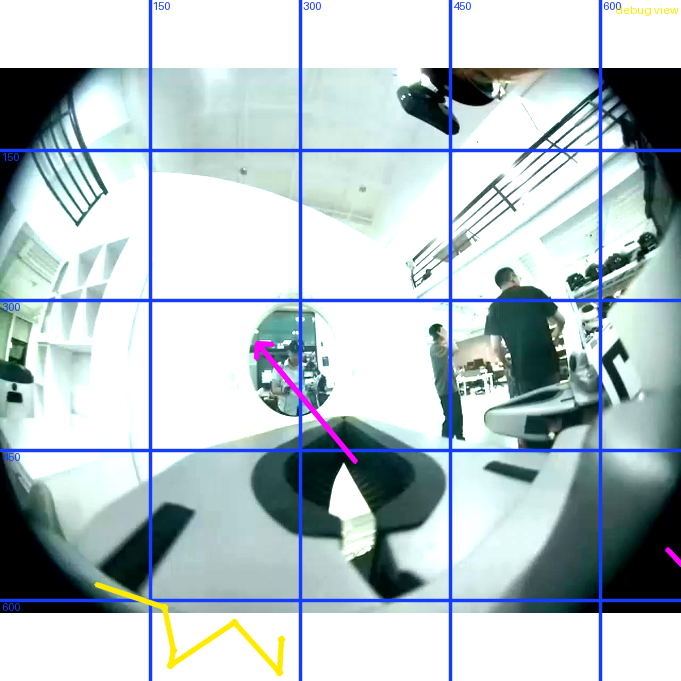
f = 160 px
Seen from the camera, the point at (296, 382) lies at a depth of 0.717 m.
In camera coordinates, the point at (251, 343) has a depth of 0.679 m.
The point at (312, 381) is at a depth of 0.744 m.
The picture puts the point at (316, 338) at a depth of 0.804 m.
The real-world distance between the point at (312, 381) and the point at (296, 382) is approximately 0.076 m.
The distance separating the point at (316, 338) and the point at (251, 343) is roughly 0.312 m.
